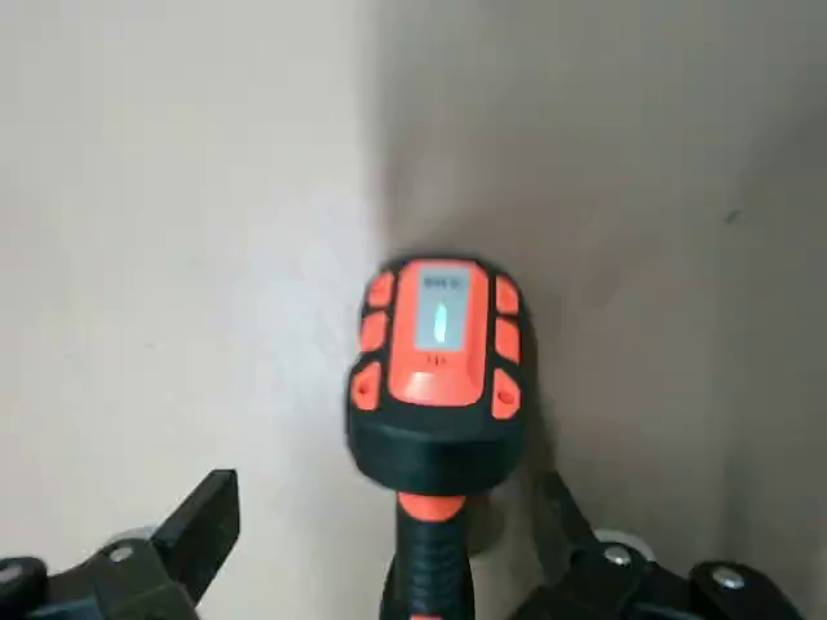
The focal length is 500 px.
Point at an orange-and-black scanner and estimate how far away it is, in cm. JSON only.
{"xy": [443, 373], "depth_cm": 19.1}
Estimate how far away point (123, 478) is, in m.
0.308
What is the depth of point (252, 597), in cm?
32.9
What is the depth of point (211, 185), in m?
0.247
